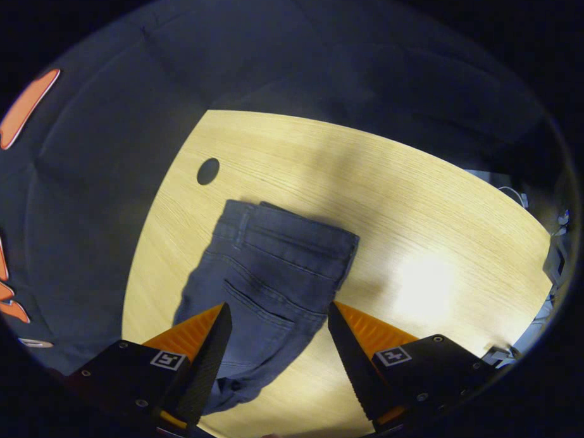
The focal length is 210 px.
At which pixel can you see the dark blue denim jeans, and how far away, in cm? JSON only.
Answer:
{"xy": [271, 279], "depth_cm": 23.1}

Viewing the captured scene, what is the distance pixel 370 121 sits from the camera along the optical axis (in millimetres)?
620

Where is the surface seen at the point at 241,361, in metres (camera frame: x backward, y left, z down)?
(-0.212, 0.065, 0.225)

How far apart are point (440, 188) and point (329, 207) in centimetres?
14.1

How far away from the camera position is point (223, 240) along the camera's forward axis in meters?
0.271

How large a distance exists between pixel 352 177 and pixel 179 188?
1.039 feet

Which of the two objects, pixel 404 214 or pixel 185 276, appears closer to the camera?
pixel 404 214

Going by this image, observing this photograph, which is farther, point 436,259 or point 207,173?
point 207,173

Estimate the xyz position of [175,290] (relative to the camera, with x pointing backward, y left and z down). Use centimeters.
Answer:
(-30.4, 20.9, 14.8)

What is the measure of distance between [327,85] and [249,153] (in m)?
0.426

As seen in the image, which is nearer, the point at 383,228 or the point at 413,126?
the point at 383,228

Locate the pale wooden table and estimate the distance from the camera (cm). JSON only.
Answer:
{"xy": [404, 200], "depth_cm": 20.5}

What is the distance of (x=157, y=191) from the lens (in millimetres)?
384

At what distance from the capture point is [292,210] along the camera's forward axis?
25.5 centimetres

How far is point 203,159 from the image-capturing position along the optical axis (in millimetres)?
344

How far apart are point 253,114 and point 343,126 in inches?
6.95

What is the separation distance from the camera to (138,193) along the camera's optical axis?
34.1 cm

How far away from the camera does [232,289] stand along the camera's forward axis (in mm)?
246

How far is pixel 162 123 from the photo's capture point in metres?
0.314
